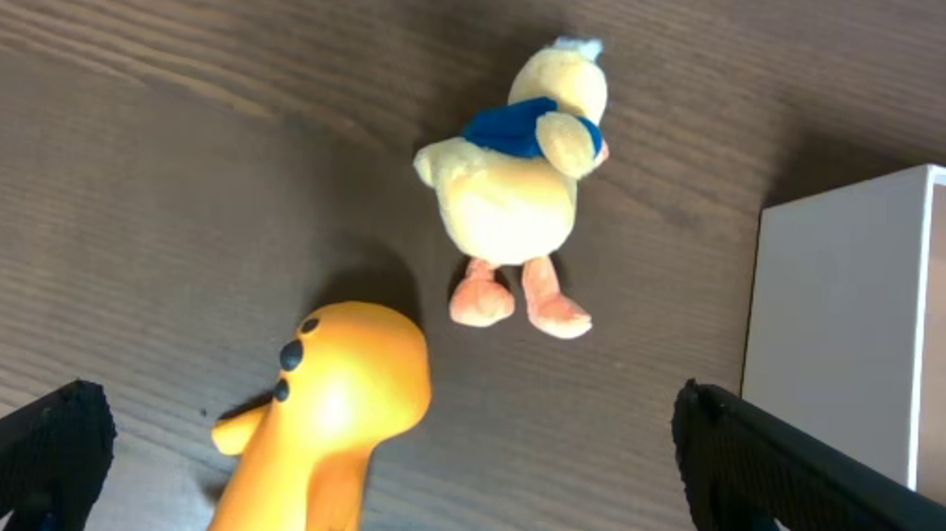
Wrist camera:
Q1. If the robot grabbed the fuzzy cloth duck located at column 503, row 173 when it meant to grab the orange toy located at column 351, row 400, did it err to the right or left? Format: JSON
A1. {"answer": "right"}

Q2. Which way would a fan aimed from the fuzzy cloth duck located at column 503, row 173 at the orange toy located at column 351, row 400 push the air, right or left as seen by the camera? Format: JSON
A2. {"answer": "left"}

